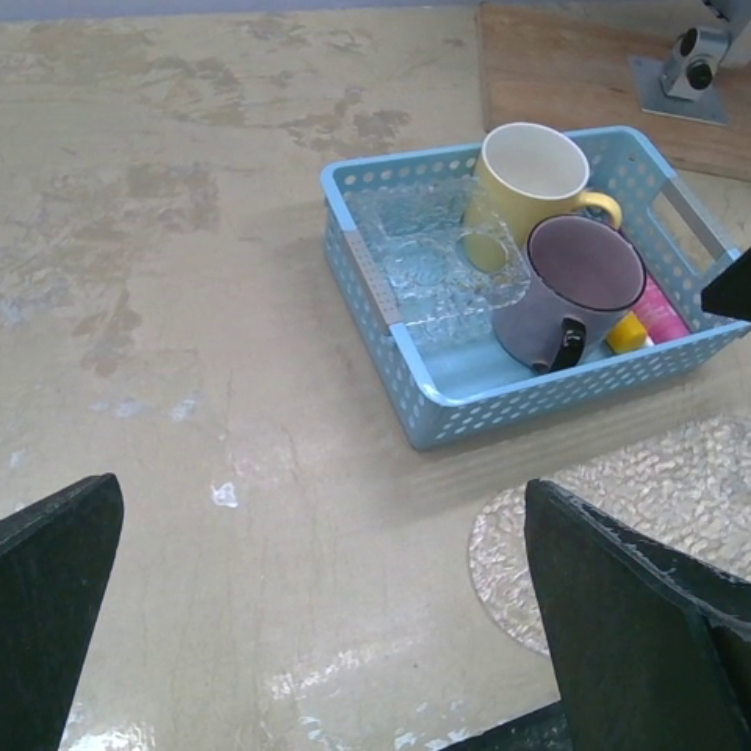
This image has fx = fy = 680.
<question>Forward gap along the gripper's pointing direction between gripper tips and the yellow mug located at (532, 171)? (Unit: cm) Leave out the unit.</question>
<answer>39.1</answer>
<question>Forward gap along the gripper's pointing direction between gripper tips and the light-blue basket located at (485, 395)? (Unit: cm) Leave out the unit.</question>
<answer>18.7</answer>
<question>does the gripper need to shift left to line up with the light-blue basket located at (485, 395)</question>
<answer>no</answer>
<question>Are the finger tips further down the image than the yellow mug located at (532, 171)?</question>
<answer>yes</answer>
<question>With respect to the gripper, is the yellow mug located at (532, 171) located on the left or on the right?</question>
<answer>right</answer>
